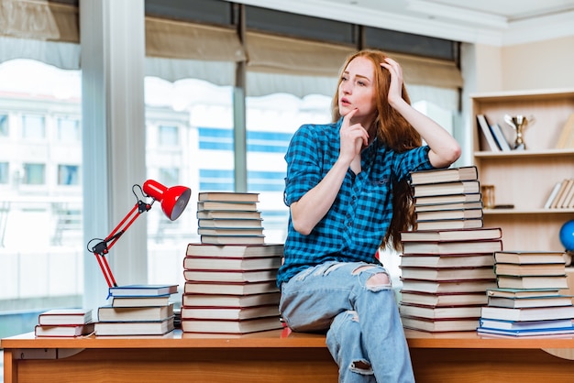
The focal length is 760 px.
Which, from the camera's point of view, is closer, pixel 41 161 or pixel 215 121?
pixel 41 161

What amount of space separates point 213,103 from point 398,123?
301cm

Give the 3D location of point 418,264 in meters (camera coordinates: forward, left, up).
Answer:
(2.19, -0.38, -0.21)

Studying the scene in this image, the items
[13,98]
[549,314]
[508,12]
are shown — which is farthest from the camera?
[508,12]

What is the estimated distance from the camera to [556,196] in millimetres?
5117

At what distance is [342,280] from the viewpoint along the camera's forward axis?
2.05m

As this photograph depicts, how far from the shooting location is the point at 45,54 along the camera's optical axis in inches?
170

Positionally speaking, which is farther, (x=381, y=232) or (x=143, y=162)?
(x=143, y=162)

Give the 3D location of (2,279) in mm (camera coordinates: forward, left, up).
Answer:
(4066, 1521, -468)

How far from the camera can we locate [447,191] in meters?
2.21

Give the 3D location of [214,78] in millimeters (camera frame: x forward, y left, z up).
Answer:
(5137, 492, 764)

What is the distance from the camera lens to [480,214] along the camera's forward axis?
2238 mm

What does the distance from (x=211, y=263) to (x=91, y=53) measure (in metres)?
2.50

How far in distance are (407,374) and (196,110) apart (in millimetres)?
3513

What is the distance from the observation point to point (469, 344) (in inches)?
79.5

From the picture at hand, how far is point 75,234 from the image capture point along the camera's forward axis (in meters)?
4.38

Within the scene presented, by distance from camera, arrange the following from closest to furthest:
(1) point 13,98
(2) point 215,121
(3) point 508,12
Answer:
(1) point 13,98, (2) point 215,121, (3) point 508,12

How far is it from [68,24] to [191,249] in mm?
2611

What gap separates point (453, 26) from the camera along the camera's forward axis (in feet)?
21.0

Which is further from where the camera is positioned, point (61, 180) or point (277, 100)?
point (277, 100)

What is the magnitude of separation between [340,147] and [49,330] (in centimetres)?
102

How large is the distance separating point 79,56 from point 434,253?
9.74 feet

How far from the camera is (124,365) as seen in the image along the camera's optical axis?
7.44 ft
